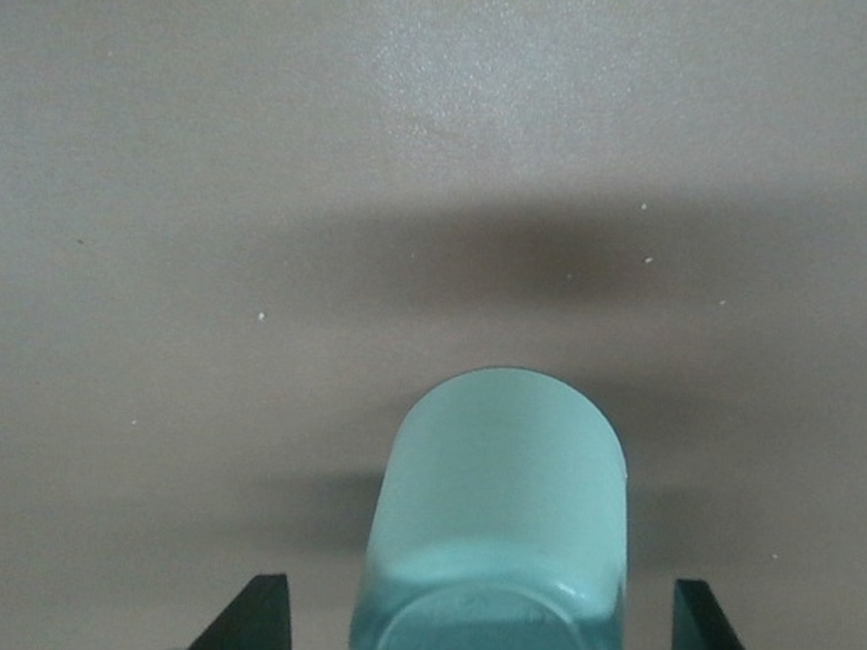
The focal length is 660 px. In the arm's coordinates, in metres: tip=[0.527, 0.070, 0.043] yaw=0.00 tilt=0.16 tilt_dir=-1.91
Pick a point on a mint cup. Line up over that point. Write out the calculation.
Mint cup: pixel (493, 600)
Where the gripper would land: (487, 594)
Gap right in the picture ≈ 0.005 m
Gap up in the picture ≈ 0.024 m
Picture right, in the arm's axes = (cos(yaw), sin(yaw)) = (cos(0.00), sin(0.00)) = (1.000, 0.000)
Picture up, in the arm's axes = (-sin(yaw), cos(yaw)) = (0.000, 1.000)
Move = gap right * picture right + gap up * picture up = 0.005 * (1.000, 0.000) + 0.024 * (0.000, 1.000) = (0.005, 0.024) m
Target = tip + move = (0.527, 0.070) + (0.005, 0.024) = (0.532, 0.094) m
Length of the move = sqrt(0.005^2 + 0.024^2) = 0.025 m
Lined up already (within 0.02 m)? 0.025 >= 0.02, so no
